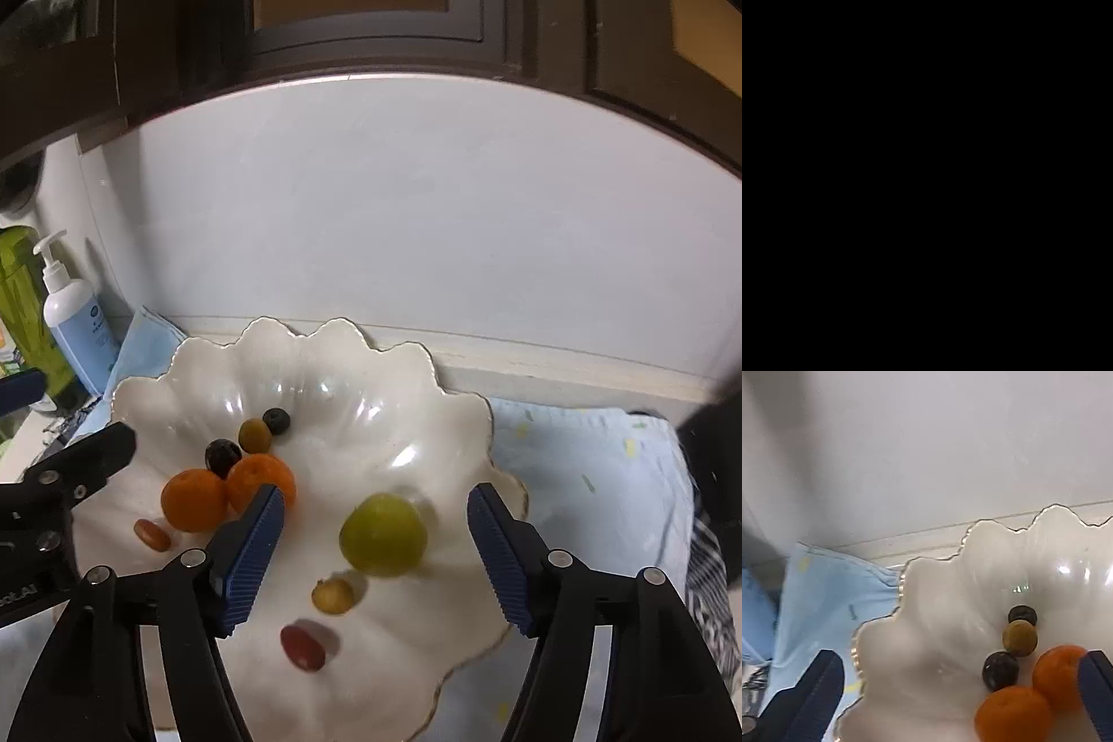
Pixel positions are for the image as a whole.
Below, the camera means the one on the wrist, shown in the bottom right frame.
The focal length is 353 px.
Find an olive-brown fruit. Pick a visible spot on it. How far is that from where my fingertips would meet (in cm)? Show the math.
Where the fingertips would meet: pixel (959, 652), depth ≈ 13.1 cm
Olive-brown fruit: pixel (1019, 636), depth ≈ 24.3 cm
Ahead = object depth − fingertip depth = 24.3 − 13.1 = 11.2 cm
Right of the fingertips ≈ 4.2 cm
Down from the fingertips ≈ 1.9 cm
Distance = √(ahead² + right² + down²) = √(11.2² + 4.2² + 1.9²) = 12.1 cm
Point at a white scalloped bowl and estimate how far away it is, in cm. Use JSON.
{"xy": [1085, 566], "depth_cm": 26.9}
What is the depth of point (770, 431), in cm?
20.8
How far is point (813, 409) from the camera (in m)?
0.204
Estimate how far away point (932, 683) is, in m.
0.231
